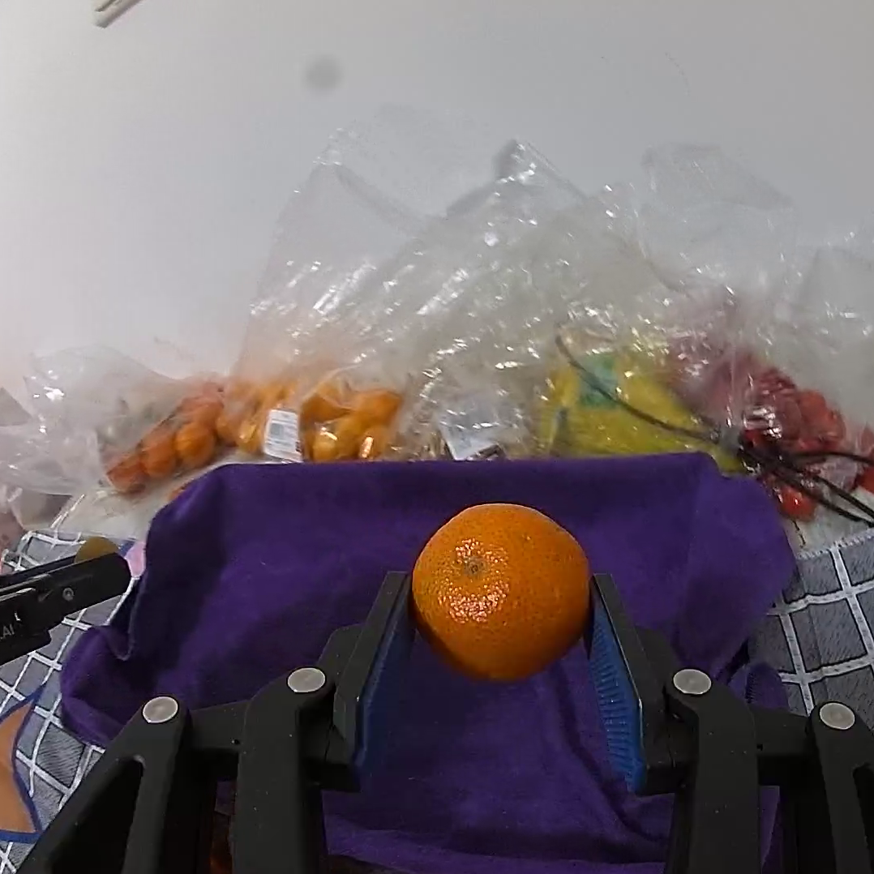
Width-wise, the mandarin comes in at 3.9 cm.
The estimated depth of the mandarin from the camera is 9.8 cm.
